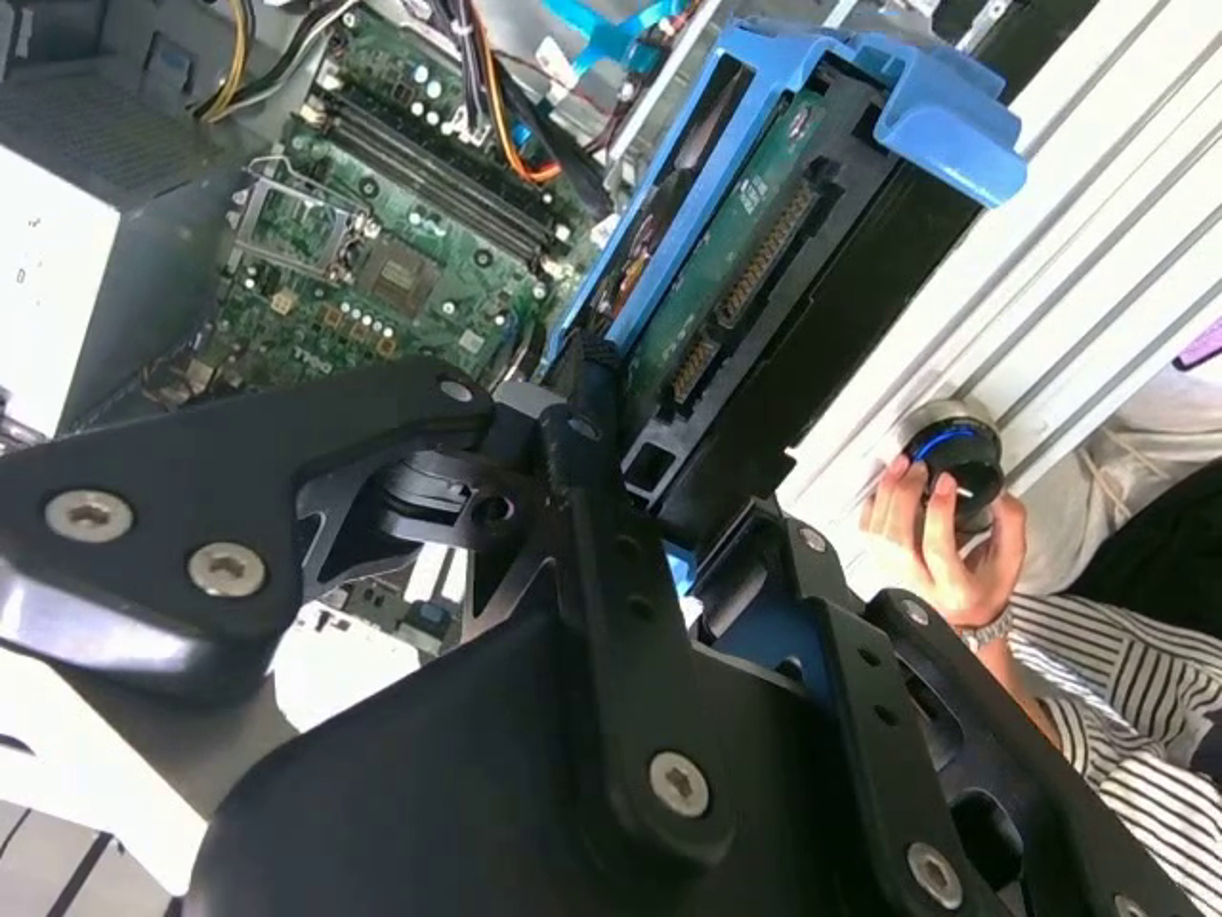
Planning a pinch grasp on the square chip at (396, 276): how wide is it in centimeters? Tell me briefly. Answer: The span of the square chip at (396, 276) from edge to edge is 4.1 cm.
